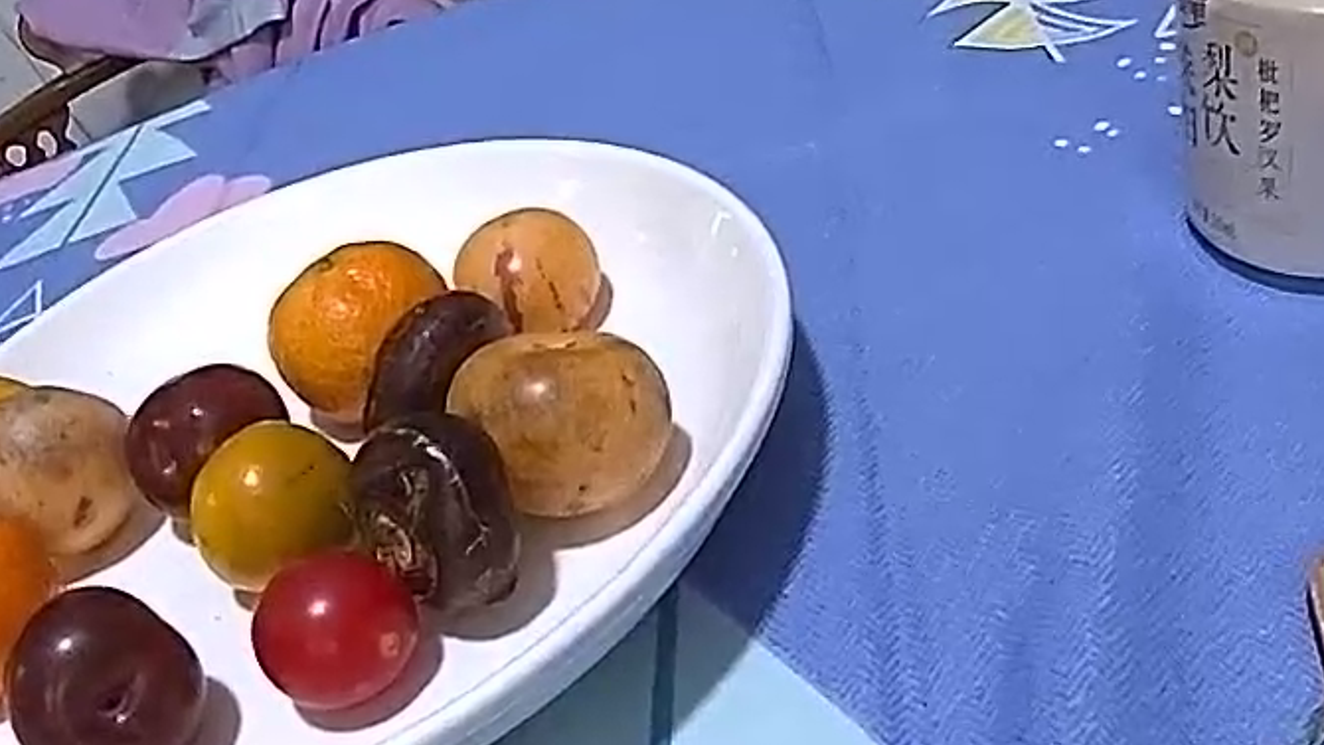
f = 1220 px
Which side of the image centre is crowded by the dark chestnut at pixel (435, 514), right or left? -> left
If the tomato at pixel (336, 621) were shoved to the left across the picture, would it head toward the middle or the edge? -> the edge
